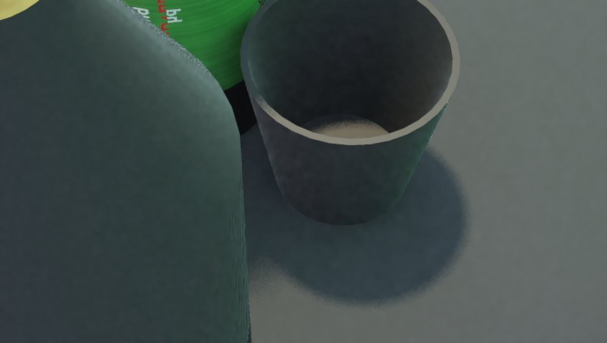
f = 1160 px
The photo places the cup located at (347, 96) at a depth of 537 millimetres.
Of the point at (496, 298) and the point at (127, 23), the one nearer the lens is the point at (127, 23).
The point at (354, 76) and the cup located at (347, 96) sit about 13 millimetres from each other.
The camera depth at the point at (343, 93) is 537 millimetres.
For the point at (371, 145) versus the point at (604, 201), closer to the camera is the point at (371, 145).
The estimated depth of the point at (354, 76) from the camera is 528 millimetres.
